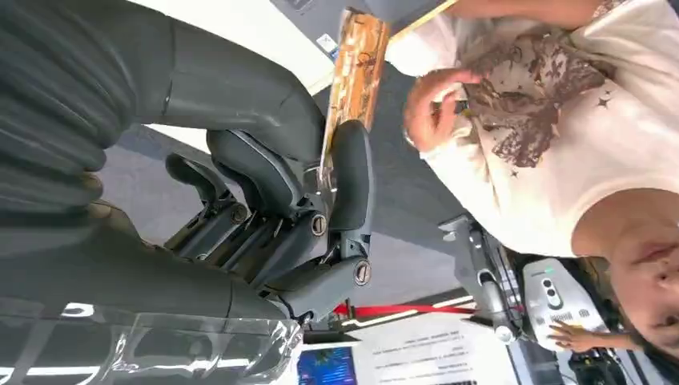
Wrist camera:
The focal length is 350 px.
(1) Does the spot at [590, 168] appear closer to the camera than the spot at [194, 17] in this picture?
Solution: No
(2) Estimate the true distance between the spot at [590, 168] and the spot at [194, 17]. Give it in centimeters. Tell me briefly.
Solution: approx 56.2 cm
